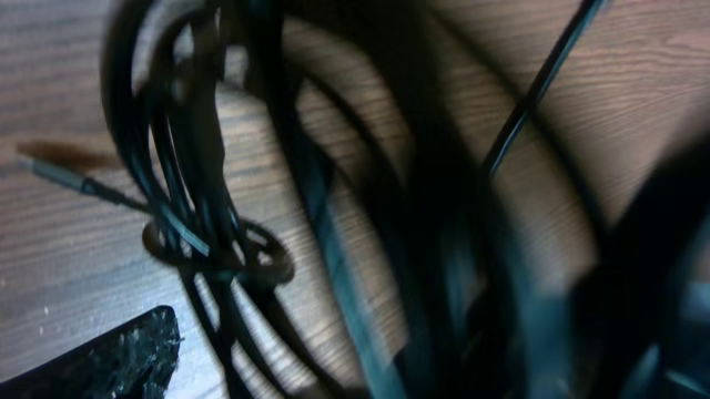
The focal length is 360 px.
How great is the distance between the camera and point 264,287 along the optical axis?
23.6 centimetres

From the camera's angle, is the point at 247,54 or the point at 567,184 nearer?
the point at 247,54

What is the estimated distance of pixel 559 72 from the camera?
1.133 ft

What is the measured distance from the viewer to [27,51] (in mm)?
150

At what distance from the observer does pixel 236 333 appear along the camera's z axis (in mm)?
235

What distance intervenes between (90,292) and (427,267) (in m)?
0.241

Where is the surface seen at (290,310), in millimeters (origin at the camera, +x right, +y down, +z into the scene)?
(-47, 78, 254)

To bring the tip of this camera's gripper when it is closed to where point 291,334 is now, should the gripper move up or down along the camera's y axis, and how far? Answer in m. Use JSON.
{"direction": "down", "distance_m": 0.063}

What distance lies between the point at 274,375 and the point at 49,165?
0.628ft

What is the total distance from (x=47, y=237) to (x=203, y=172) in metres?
0.077

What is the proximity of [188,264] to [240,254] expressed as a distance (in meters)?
0.030

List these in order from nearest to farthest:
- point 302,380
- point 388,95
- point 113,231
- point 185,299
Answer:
1. point 113,231
2. point 185,299
3. point 388,95
4. point 302,380

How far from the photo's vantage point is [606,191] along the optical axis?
18.23 inches

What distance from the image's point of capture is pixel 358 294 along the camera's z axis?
0.932 feet

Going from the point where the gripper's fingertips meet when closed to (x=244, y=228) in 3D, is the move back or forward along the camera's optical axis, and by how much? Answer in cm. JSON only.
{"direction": "forward", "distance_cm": 12.5}

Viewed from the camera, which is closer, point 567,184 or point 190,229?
point 190,229

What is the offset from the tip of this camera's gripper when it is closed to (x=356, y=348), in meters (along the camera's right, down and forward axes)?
(0.001, 0.090, 0.203)

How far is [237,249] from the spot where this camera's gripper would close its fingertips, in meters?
0.143

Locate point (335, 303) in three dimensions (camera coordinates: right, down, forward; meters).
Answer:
(-0.016, 0.078, 0.273)

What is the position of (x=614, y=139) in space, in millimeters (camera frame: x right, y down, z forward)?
(316, -75, 437)

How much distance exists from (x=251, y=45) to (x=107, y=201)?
109mm

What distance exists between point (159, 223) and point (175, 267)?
2.8 cm

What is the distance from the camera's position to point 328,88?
0.738 feet

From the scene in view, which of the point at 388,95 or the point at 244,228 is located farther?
the point at 388,95

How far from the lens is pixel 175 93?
17.9cm

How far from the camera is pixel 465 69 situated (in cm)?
28.1

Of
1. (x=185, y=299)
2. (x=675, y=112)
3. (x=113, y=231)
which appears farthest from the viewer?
(x=675, y=112)
